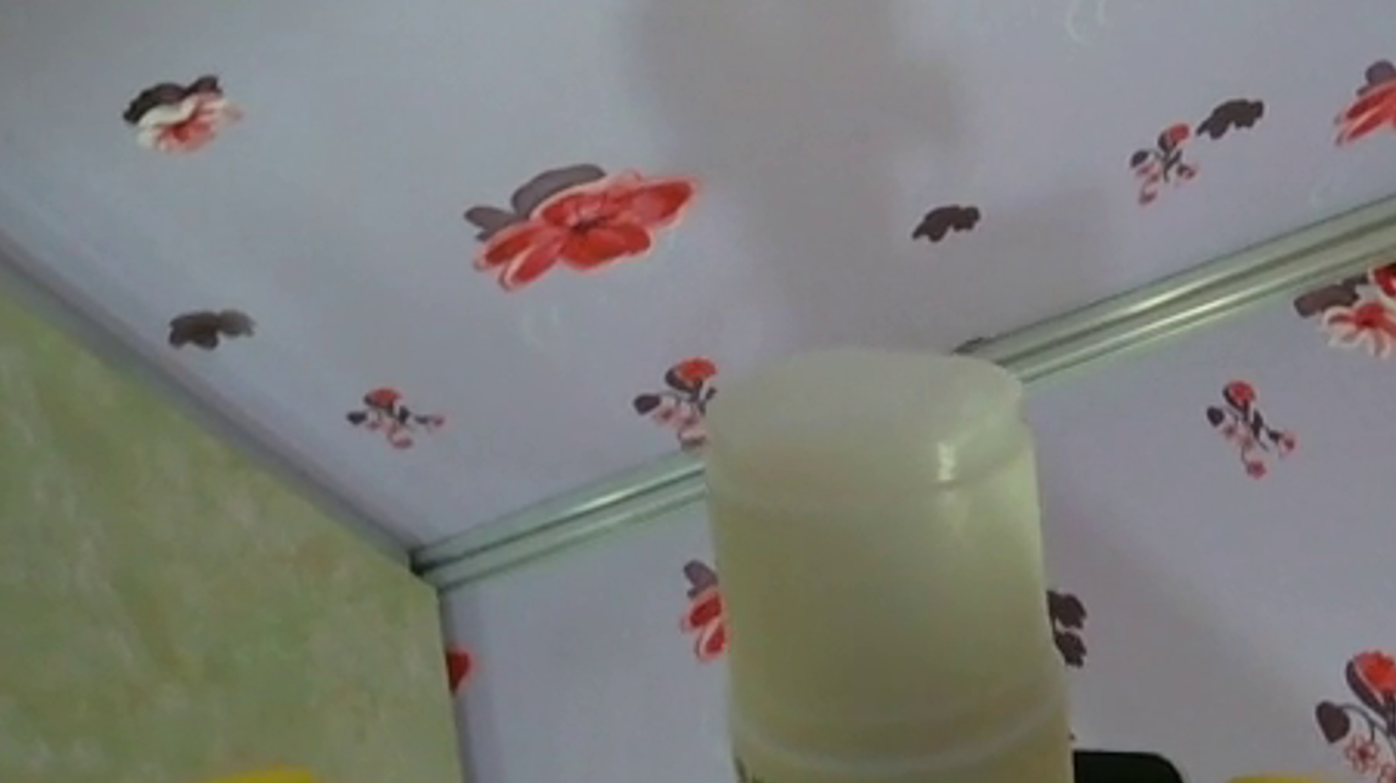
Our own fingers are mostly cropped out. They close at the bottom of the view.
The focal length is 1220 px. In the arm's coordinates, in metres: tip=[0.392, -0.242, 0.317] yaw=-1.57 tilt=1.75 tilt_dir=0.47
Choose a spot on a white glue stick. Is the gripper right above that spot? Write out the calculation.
White glue stick: pixel (896, 676)
Where the gripper would land: (755, 765)
Gap right in the image ≈ -0.005 m (as if seen from straight overhead; perspective puts the point's pixel right of the landing spot)
Gap up in the image ≈ -0.012 m (as if seen from straight overhead; perspective puts the point's pixel above the landing spot)
Image right, in the arm's axes = (cos(yaw), sin(yaw)) = (cos(-1.57), sin(-1.57)) = (0.001, -1.000)
Image up, in the arm's axes = (-sin(yaw), cos(yaw)) = (1.000, 0.001)
Move = gap right × image right + gap up × image up = -0.005 × (0.001, -1.000) + (-0.012) × (1.000, 0.001) = (-0.012, 0.005) m
Target = tip + move = (0.392, -0.242) + (-0.012, 0.005) = (0.380, -0.237) m
Distance to move = √((-0.012)² + 0.005²) = 0.013 m
Lined up (within 0.02 m)? 0.013 < 0.02, so yes
